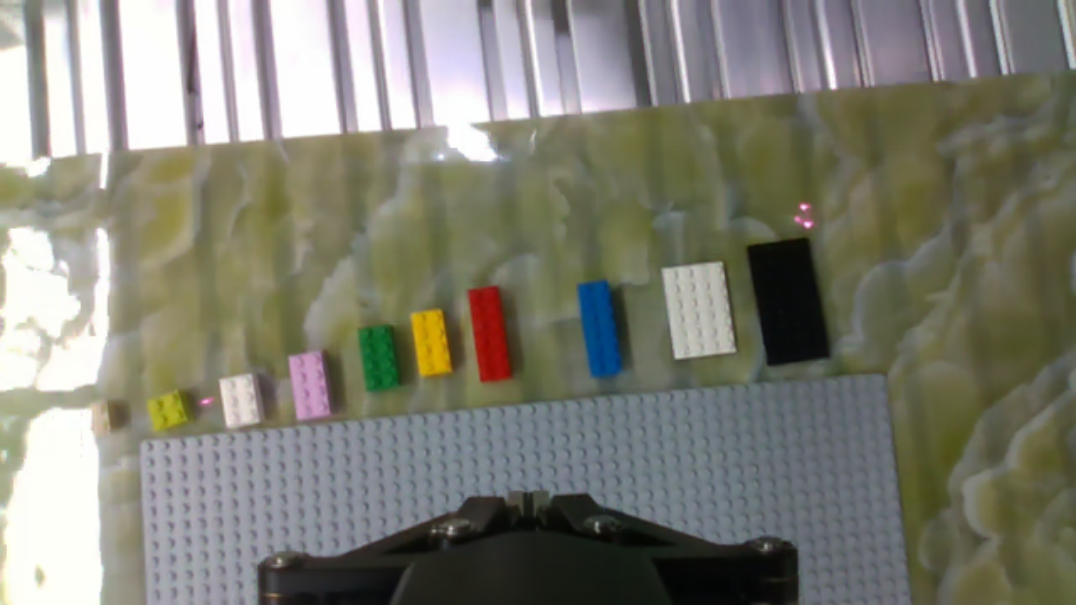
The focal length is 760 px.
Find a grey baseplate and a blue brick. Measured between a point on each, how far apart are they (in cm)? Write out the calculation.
Grey baseplate: pixel (737, 462), depth ≈ 39.3 cm
Blue brick: pixel (596, 299), depth ≈ 39.2 cm
Offset in the image plane ≈ 11.1 cm
Depth offset = 39.3 - 39.2 = 0.1 cm
Distance = sqrt(offset in the image plane^2 + depth offset^2) = sqrt(11.1^2 + 0.1^2) = 11.1 cm
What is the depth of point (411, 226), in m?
0.401
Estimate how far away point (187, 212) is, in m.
0.398
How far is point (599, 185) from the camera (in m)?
0.406
